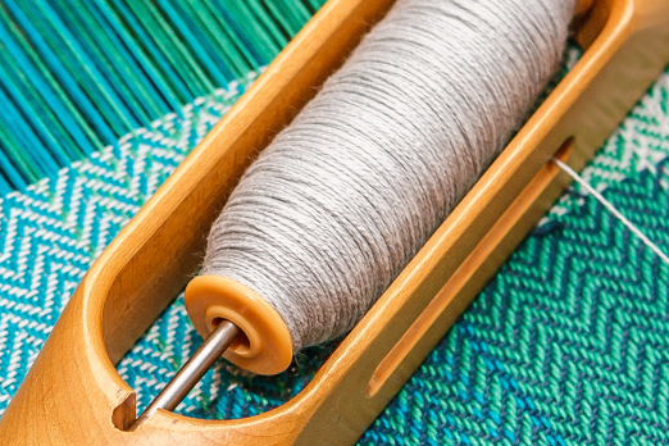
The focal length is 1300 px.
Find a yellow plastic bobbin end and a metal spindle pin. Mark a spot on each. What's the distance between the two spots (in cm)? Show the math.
Yellow plastic bobbin end: at (246, 317), depth ≈ 23.2 cm
Metal spindle pin: at (195, 367), depth ≈ 22.9 cm
Difference in the image plane ≈ 1.3 cm
Depth difference = 23.2 - 22.9 = 0.3 cm
Total distance = √(difference in the image plane² + depth difference²) = √(1.3² + 0.3²) = 1.3 cm
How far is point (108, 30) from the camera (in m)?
0.288
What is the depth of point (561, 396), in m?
0.260
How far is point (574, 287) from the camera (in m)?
0.267
